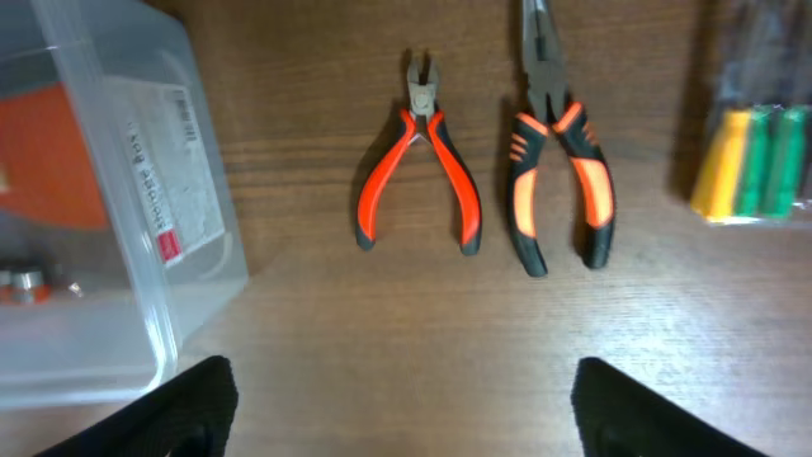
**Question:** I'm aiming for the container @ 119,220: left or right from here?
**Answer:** left

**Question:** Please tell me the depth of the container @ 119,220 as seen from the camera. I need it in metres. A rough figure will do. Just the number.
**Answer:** 0.16

